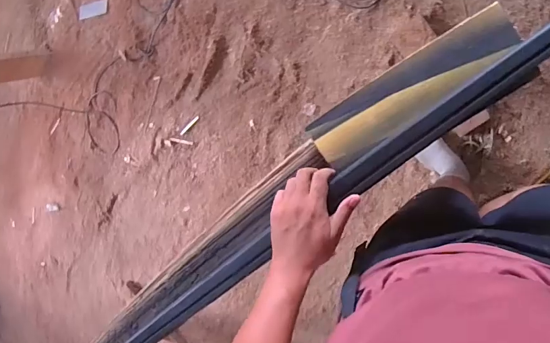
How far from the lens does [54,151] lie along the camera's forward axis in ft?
5.902

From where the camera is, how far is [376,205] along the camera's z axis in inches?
55.37

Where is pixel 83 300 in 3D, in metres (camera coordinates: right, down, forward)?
(-1.096, 0.675, 2.030)

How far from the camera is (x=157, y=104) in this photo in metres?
1.550

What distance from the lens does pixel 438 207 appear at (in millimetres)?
736

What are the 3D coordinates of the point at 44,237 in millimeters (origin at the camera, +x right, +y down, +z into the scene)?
(-1317, 343, 2033)

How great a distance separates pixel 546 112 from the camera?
3.709ft

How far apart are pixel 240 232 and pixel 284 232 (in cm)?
18.2

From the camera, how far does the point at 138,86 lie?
1.551m

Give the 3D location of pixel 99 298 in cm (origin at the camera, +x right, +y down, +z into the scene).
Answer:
(-95.3, 63.2, 196.3)

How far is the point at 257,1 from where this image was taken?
1.320m

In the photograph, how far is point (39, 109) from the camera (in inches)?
69.41

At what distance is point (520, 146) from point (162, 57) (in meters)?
1.318

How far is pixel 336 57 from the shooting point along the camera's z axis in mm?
1316
